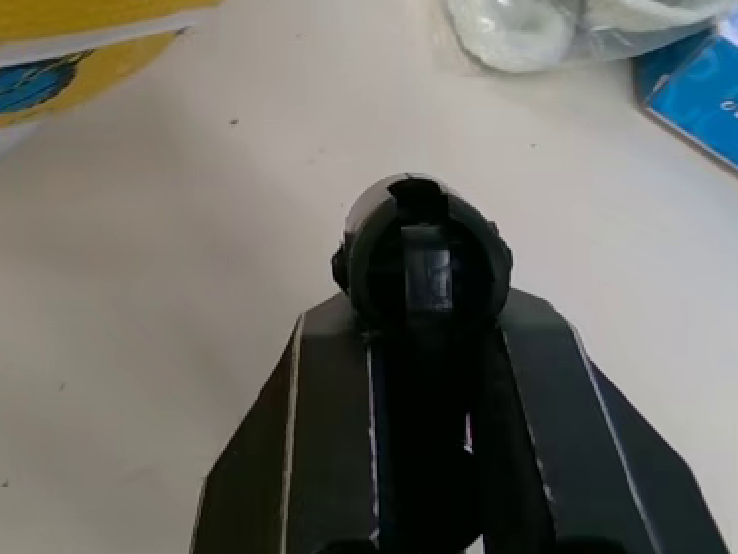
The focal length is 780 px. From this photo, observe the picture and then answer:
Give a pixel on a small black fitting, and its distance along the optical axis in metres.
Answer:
(421, 249), 0.082 metres

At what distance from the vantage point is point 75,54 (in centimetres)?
11.3

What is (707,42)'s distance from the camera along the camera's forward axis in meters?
0.32

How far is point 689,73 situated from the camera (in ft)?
1.08

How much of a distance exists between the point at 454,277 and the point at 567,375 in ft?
0.05

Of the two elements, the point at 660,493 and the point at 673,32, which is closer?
the point at 660,493

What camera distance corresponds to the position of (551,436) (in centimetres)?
6.7

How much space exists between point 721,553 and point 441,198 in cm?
4.3

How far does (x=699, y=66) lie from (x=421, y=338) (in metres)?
0.29

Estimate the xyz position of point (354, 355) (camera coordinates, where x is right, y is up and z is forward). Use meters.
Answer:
(-0.002, -0.008, 0.078)

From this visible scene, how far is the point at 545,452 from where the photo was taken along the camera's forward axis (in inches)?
2.60

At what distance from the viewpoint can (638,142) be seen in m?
0.35

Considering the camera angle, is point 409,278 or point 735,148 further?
point 735,148

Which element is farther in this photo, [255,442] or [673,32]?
[673,32]

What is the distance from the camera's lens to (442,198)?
0.278 feet

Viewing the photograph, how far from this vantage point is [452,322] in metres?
0.08

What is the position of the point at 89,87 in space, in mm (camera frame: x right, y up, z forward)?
(-49, 33, 133)

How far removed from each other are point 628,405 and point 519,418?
0.01 m
